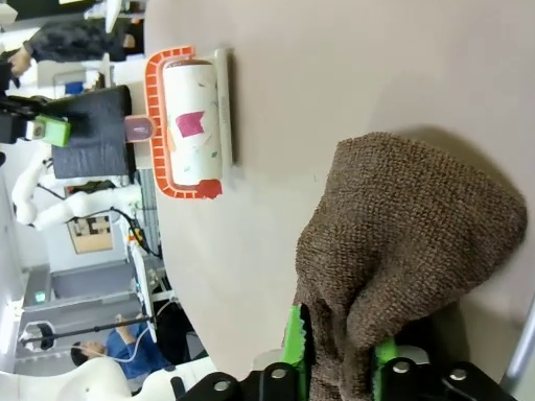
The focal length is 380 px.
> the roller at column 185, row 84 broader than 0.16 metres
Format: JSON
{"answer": false}
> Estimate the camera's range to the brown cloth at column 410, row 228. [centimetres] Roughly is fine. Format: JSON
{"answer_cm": 11}
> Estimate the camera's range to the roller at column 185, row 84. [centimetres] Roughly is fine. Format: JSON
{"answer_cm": 28}
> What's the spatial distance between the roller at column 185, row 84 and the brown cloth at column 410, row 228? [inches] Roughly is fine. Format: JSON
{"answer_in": 9}
